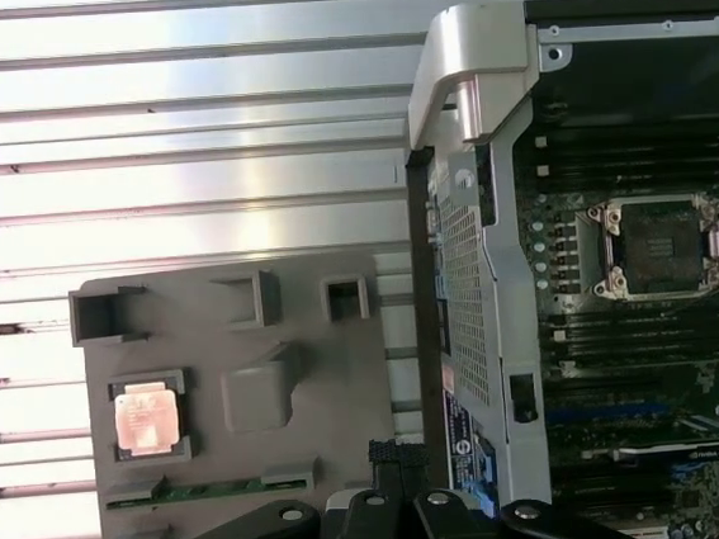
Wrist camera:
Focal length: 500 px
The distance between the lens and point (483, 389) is 0.239 m.
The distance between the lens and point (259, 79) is 0.382 m.
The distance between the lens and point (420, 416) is 0.371 m.
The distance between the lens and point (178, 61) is 0.383 m.
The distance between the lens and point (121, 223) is 0.377 m.
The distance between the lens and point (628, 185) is 0.360 m.
